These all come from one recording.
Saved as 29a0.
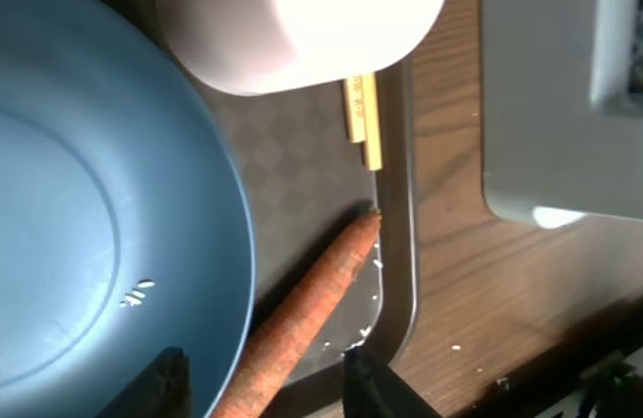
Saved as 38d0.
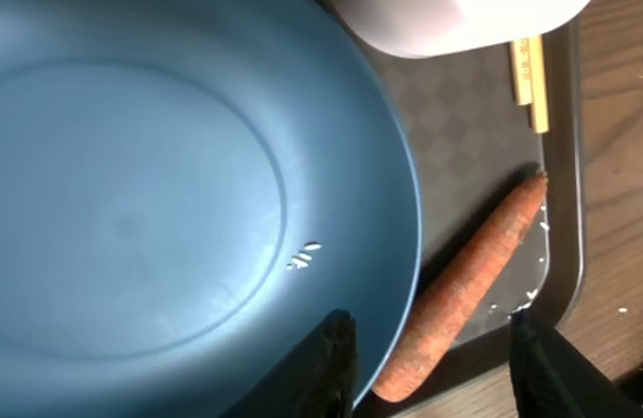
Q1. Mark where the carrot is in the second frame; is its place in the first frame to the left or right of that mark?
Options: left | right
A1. left

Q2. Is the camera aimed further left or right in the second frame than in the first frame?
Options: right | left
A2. left

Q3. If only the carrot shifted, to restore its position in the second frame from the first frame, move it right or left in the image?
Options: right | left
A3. right

